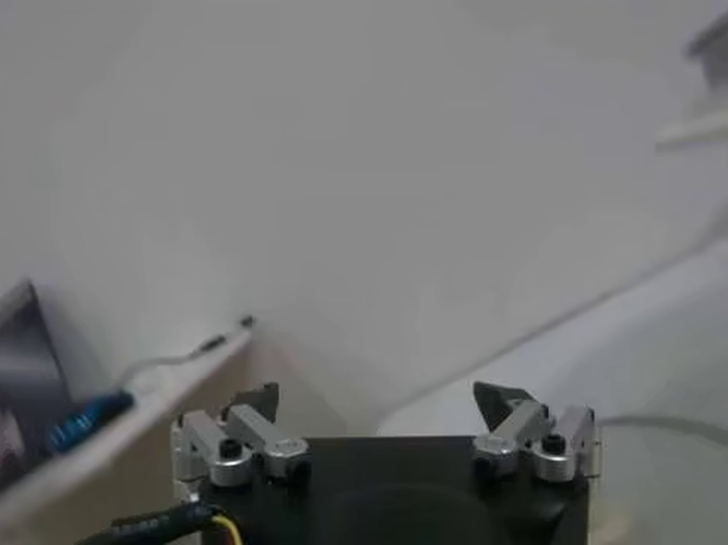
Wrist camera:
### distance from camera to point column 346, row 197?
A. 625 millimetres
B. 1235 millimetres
A.

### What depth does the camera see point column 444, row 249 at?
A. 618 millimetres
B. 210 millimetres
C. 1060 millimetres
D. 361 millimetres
A.

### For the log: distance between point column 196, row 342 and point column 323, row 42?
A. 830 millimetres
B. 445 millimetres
B.

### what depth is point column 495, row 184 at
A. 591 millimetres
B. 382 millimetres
A.

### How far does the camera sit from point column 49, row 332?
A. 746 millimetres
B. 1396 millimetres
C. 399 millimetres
A.

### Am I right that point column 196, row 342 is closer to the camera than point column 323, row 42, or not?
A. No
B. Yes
A.

